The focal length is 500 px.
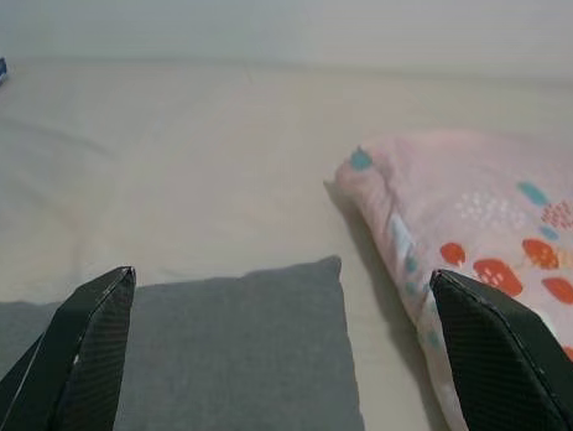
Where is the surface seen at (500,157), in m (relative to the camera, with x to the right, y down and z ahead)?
(0.241, -0.065, 0.595)

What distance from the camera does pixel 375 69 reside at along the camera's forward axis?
0.923 meters

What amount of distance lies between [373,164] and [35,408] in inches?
21.53

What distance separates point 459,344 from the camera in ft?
0.341

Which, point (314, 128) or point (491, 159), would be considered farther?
point (314, 128)

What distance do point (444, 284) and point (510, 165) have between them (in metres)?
0.523

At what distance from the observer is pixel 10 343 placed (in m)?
0.385

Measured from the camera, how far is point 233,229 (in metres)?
0.623

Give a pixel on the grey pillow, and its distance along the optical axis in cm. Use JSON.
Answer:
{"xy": [157, 396], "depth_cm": 35.4}

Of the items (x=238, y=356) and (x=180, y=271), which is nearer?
(x=238, y=356)

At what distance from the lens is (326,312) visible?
0.433m

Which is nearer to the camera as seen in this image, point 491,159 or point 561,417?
point 561,417

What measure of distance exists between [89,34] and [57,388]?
37.29 inches

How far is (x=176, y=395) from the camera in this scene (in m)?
0.356

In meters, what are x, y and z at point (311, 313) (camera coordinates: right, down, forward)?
(0.020, 0.082, 0.426)

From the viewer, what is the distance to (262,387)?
0.369m

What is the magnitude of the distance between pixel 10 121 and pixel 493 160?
734 mm

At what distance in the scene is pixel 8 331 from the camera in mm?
394
